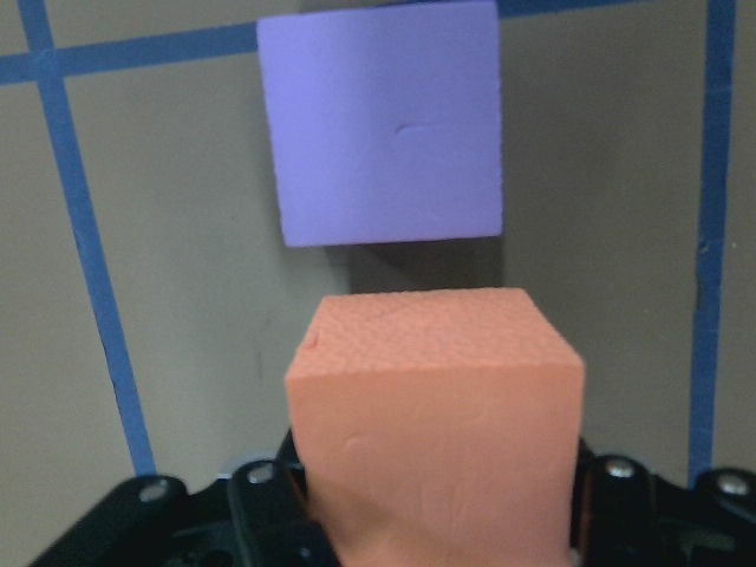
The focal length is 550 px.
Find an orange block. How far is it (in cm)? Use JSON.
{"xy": [437, 401], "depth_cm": 11.1}
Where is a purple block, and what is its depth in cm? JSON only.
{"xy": [382, 95], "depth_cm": 14.1}
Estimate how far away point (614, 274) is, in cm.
21.5
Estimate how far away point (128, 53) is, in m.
0.198
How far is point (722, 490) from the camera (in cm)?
10.0
